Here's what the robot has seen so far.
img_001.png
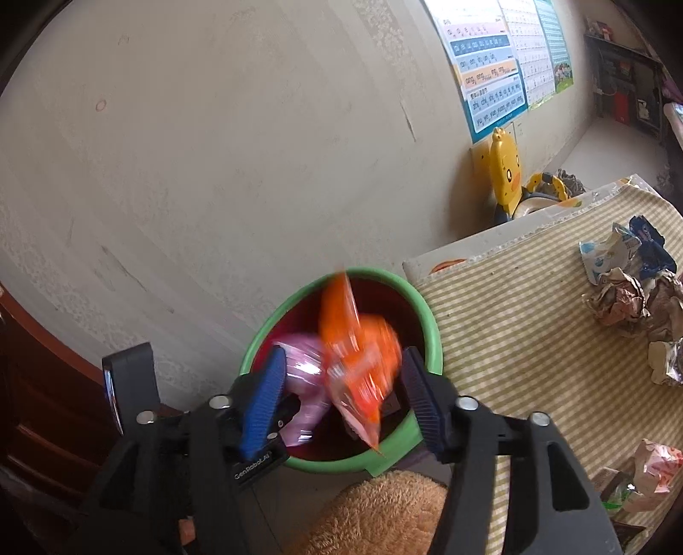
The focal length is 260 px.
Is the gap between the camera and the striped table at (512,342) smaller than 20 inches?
Yes
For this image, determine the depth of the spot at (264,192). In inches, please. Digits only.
15.8
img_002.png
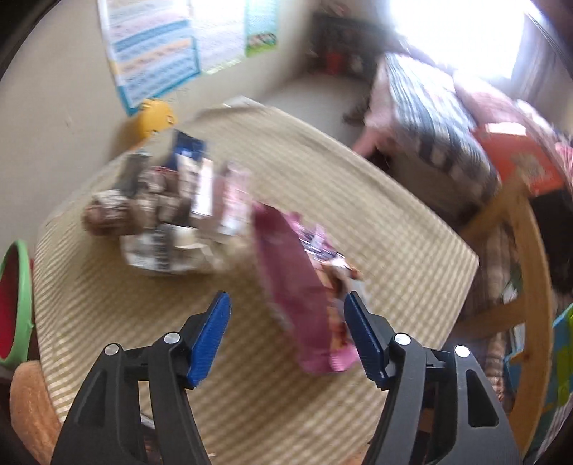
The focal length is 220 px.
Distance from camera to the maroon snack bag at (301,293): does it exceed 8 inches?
No
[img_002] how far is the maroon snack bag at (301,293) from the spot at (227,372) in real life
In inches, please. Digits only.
3.6
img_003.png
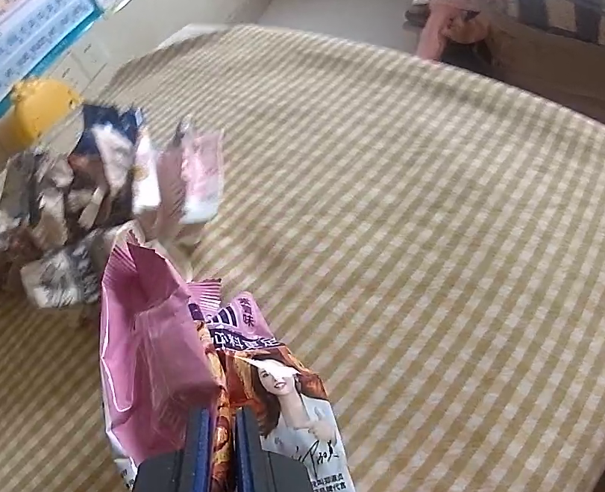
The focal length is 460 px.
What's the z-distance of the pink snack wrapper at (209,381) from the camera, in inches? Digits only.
4.8
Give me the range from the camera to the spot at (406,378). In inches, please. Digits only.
7.4
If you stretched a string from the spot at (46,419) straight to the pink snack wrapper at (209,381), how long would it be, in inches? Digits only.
6.0
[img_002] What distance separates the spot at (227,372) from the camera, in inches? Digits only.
5.9
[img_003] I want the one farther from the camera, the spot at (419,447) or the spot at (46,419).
spot at (46,419)
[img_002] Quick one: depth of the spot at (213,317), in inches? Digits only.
3.6
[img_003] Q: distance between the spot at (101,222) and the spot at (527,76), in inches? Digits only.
15.8
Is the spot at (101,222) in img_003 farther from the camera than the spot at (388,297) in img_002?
Yes
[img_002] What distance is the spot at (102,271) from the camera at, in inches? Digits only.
7.3
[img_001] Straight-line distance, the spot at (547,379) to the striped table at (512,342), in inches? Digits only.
2.2
